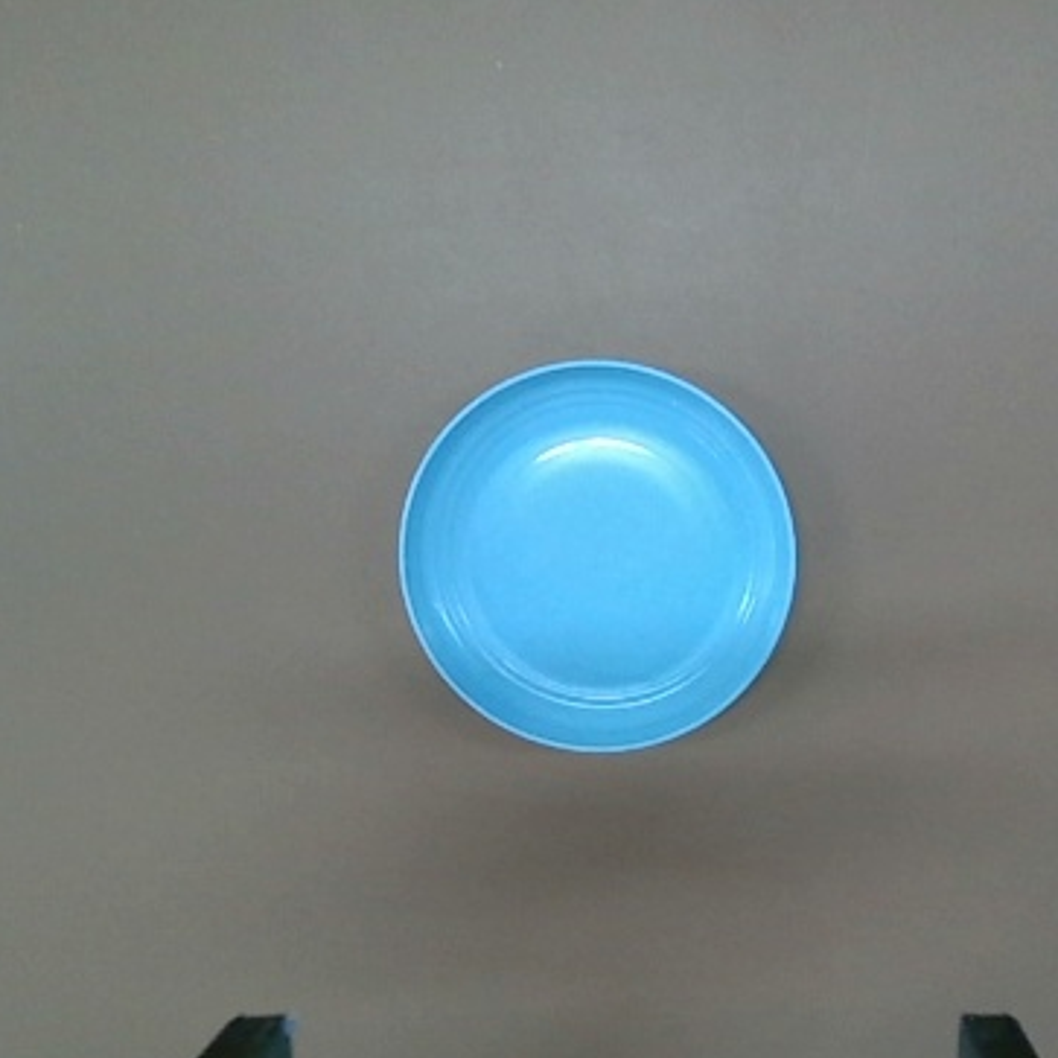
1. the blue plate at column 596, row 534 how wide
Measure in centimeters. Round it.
That'd be about 20 cm.
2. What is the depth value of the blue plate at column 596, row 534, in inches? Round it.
Roughly 23 in from the viewpoint.
